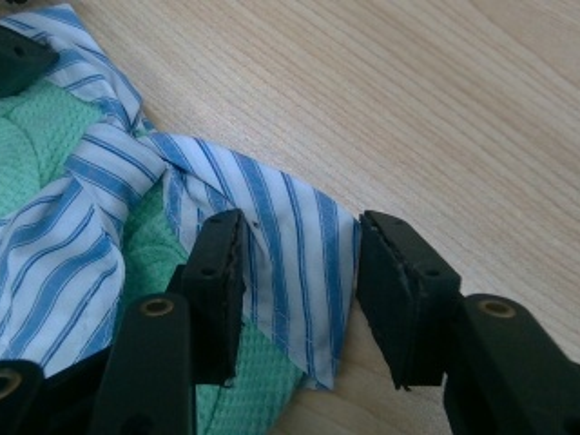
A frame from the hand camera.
Who's farther from the camera here, the point at (267, 296) or the point at (247, 138)? The point at (247, 138), I'd say.
Camera distance of the point at (260, 107) (centimeters)? Round it. About 12 centimeters.
Depth reading at the point at (28, 301) (centimeters)? Round it. I'd say 9 centimeters.
Looking at this photo, what's the depth of the point at (421, 104) (centimeters)? Round it. Depth: 12 centimeters.
